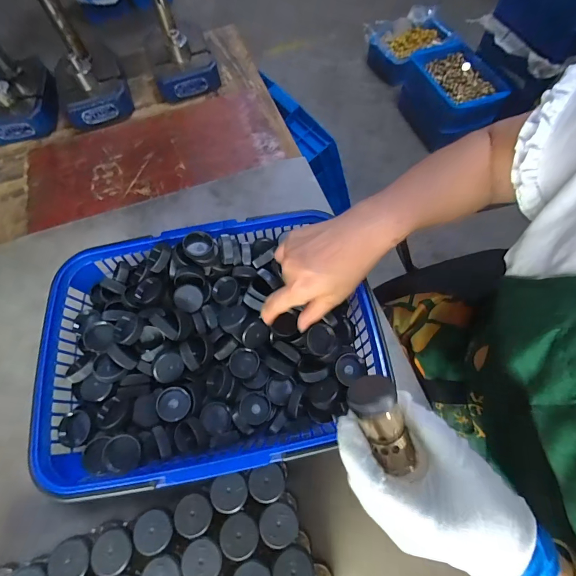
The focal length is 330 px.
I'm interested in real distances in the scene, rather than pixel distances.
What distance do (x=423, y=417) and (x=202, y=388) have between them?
0.24 m

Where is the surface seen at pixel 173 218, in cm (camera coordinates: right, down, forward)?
(-18.5, -11.2, 53.0)

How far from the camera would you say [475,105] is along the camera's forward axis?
1.15 metres

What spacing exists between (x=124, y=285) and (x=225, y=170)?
0.28 meters

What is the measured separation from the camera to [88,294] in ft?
1.34

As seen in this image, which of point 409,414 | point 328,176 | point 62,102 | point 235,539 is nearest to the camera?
point 409,414

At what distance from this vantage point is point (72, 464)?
0.32m

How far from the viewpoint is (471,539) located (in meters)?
0.20

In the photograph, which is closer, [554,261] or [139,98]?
[554,261]

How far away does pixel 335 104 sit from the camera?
1.36m

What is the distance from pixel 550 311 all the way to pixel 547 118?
152 millimetres

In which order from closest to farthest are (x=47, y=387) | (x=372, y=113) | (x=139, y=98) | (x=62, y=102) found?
(x=47, y=387) < (x=62, y=102) < (x=139, y=98) < (x=372, y=113)

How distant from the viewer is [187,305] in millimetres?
383

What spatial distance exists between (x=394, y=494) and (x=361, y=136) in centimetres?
137.7

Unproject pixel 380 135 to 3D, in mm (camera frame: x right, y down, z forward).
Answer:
(374, -620, 1327)

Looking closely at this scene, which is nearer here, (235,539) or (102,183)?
(235,539)

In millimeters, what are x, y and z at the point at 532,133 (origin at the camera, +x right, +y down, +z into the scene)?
(197, -125, 264)

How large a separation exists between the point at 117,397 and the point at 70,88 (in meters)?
0.59

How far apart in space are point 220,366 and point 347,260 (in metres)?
0.20

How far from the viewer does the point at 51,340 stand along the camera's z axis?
0.35m

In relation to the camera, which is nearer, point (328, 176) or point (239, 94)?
point (239, 94)

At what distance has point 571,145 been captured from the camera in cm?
23.9

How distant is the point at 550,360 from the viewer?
23.9cm
